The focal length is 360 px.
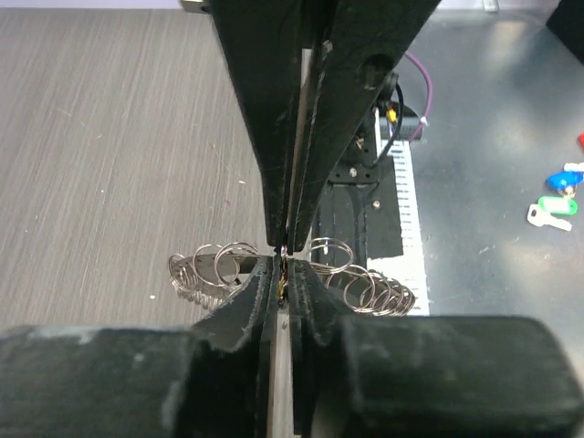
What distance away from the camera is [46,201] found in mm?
485

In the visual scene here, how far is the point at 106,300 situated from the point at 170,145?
0.228 meters

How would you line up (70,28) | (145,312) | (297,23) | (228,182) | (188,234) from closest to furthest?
(297,23) < (145,312) < (188,234) < (228,182) < (70,28)

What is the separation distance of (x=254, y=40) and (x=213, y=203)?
411mm

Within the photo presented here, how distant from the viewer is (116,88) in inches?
22.20

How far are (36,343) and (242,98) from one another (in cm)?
7.3

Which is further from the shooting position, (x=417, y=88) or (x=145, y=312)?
(x=417, y=88)

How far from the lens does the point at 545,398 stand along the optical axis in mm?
31

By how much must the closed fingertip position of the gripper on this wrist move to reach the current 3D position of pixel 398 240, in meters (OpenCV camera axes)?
(0.135, 0.006, 0.297)

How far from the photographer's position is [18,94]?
1.854 ft

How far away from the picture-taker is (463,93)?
1.766 ft

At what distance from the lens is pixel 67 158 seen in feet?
1.681

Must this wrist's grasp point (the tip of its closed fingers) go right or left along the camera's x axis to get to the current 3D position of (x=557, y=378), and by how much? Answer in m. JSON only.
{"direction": "right", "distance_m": 0.027}

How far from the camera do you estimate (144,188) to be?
0.489m

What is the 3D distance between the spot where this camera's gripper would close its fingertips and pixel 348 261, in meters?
0.298

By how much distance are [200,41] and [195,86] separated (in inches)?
3.95

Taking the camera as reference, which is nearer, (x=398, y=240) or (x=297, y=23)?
(x=297, y=23)

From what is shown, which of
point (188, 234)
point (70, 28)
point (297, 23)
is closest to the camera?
point (297, 23)

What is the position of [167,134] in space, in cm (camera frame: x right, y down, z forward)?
(-18.4, -12.7, 52.5)

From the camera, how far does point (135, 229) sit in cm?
46.4

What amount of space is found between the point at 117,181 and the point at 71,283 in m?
0.147

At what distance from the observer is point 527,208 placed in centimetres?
46.1

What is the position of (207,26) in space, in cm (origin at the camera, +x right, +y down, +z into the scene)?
(-14.8, -33.7, 61.6)

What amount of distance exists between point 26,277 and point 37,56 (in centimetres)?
39.5

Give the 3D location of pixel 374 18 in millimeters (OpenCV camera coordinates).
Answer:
(17, -42, 73)

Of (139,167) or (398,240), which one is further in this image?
(139,167)

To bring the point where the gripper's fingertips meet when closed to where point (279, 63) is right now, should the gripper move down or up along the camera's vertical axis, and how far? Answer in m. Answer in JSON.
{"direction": "up", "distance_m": 0.054}
